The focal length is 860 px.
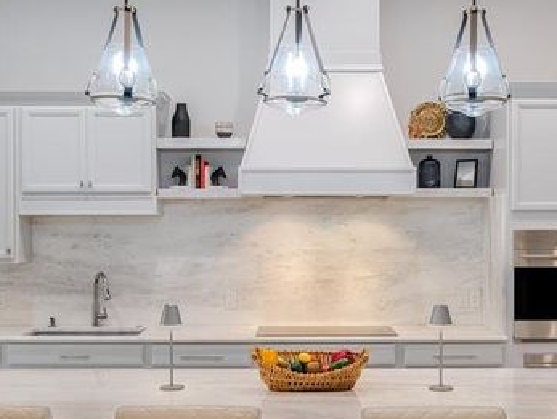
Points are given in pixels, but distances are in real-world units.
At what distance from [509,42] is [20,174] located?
3137 millimetres

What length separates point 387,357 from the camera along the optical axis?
479cm

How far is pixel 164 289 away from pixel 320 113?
1527 millimetres

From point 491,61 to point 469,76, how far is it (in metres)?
0.10

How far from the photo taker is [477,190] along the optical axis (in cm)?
511

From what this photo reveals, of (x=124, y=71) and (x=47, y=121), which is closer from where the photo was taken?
(x=124, y=71)

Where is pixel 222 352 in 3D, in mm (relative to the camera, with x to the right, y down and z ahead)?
(-313, 808, 4848)

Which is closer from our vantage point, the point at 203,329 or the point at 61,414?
the point at 61,414

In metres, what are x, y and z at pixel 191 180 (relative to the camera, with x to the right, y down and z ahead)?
(-0.52, -0.17, 5.26)

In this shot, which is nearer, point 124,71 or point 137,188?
point 124,71

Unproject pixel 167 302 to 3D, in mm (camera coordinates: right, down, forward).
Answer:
(-700, 596, 5506)

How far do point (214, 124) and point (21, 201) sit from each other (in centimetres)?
126

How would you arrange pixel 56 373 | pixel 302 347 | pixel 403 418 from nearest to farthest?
1. pixel 403 418
2. pixel 56 373
3. pixel 302 347

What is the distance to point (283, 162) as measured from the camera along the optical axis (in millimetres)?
4951

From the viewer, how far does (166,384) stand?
10.8 ft

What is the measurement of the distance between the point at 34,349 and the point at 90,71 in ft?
5.93

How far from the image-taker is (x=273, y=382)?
319cm

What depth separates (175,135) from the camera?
5.32 meters

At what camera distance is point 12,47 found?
5621 mm

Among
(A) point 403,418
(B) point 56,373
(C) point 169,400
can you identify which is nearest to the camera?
(A) point 403,418

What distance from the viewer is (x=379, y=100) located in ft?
16.5

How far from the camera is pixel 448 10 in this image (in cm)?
550

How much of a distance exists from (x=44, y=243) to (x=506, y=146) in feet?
9.60
